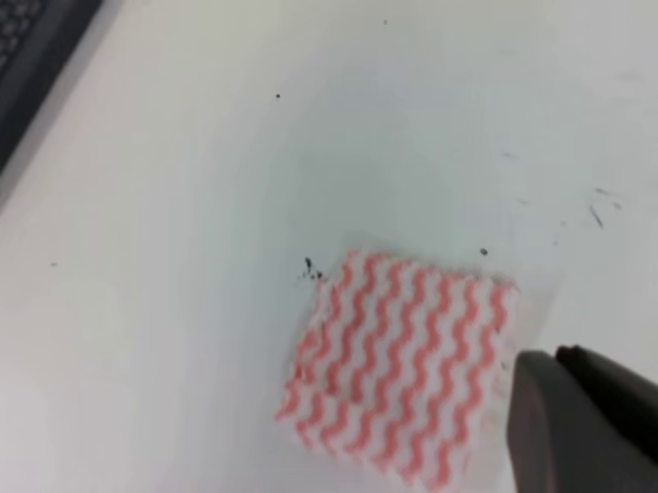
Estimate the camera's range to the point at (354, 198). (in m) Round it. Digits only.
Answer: 0.38
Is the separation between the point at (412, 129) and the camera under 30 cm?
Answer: No
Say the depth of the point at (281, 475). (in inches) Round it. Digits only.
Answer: 13
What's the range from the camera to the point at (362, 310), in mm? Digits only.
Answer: 352
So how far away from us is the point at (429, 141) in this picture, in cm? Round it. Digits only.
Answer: 38
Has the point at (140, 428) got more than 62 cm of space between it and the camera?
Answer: No
